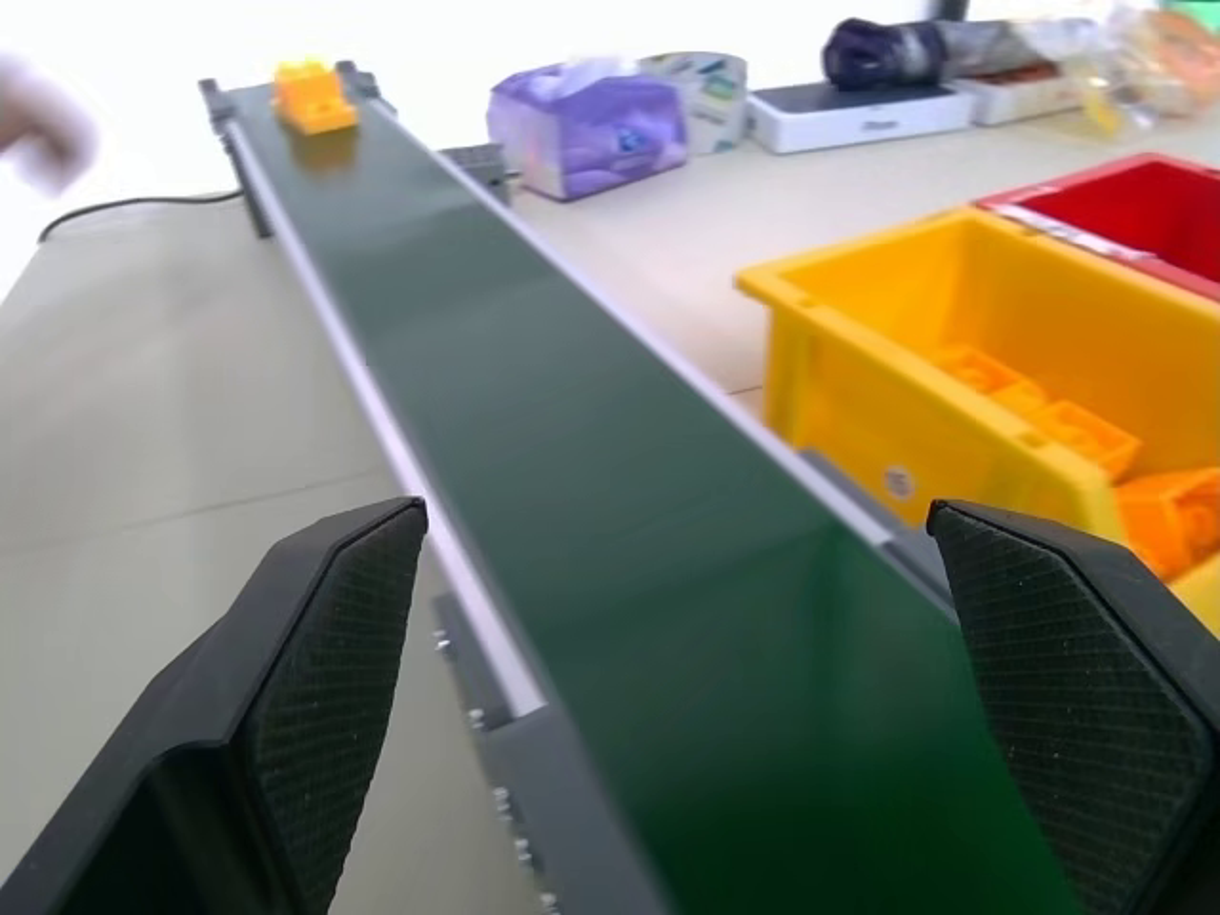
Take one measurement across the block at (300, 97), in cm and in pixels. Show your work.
Physical size ≈ 4.3 cm
Endpoints: (275, 102), (343, 91)
Size in the image = √((343 − 275)² + (102 − 91)²) = 69 px
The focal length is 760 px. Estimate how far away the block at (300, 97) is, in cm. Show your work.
Depth = focal length × physical size ÷ size in the image = 760 × 4.3 ÷ 69 = 47.4 cm
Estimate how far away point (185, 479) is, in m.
0.315
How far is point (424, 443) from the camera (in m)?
0.204
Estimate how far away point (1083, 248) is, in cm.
27.4
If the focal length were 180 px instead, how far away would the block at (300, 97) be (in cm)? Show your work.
Depth = focal length × physical size ÷ size in the image = 180 × 4.3 ÷ 69 = 11.2 cm
